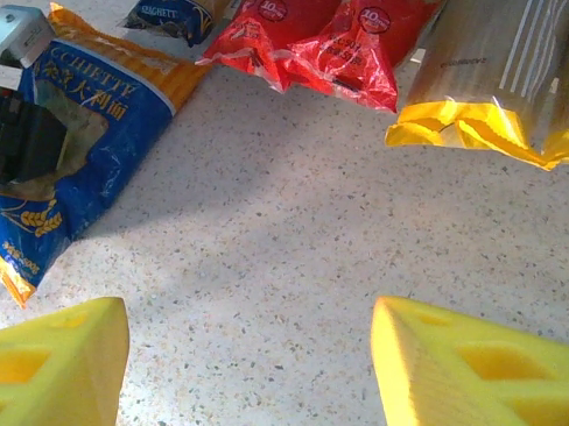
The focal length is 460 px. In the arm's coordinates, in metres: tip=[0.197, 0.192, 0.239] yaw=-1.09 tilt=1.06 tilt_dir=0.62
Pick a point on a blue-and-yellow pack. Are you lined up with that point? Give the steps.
Blue-and-yellow pack: pixel (114, 91)
Spot straight below the gripper: (341, 404)
Gap right in the image ≈ -0.157 m
Gap up in the image ≈ 0.237 m
Image right, in the arm's axes = (cos(yaw), sin(yaw)) = (cos(-1.09), sin(-1.09)) = (0.462, -0.887)
Image up, in the arm's axes = (-sin(yaw), cos(yaw)) = (0.887, 0.462)
Move = gap right · image right + gap up · image up = -0.157 · (0.462, -0.887) + 0.237 · (0.887, 0.462) = (0.138, 0.249) m
Target = tip + move = (0.197, 0.192) + (0.138, 0.249) = (0.335, 0.441) m
Length of the move = √(0.138² + 0.249²) = 0.285 m
Lined up (within 0.02 m)? 0.285 ≥ 0.02, so no
